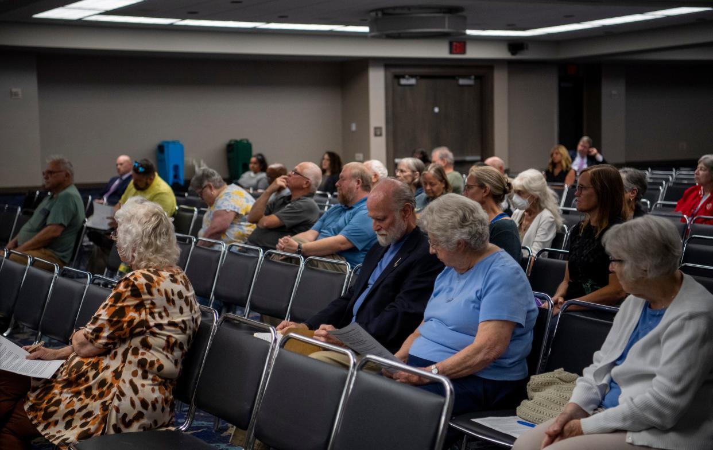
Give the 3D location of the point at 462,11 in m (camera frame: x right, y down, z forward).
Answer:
(1.43, -2.88, 10.16)

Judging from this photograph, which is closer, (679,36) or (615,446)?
(615,446)

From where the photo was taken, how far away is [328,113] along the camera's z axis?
581 inches

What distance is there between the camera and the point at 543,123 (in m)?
15.8

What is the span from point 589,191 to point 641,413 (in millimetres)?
1869

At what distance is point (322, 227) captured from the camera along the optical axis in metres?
5.32

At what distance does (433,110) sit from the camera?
14.7 m

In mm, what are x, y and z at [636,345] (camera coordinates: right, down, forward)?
(875, 375, 2355)

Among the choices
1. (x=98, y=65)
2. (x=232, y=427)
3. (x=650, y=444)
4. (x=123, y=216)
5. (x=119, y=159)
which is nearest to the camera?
(x=650, y=444)

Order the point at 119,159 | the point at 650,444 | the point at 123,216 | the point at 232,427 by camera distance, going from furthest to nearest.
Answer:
1. the point at 119,159
2. the point at 232,427
3. the point at 123,216
4. the point at 650,444

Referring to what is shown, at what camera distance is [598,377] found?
98.3 inches

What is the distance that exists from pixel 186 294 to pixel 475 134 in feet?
41.7

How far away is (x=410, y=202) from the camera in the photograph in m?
3.62

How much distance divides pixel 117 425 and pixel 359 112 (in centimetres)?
1175

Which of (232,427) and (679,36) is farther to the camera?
(679,36)

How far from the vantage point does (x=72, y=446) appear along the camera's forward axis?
2.73m

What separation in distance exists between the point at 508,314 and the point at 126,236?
5.26ft

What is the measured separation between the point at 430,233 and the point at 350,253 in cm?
206

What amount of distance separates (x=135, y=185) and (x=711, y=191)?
540 centimetres

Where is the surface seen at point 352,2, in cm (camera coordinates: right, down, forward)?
(-5, -273, 923)

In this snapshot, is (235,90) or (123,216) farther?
(235,90)

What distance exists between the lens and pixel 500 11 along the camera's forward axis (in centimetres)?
1040

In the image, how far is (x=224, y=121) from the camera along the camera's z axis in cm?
1377
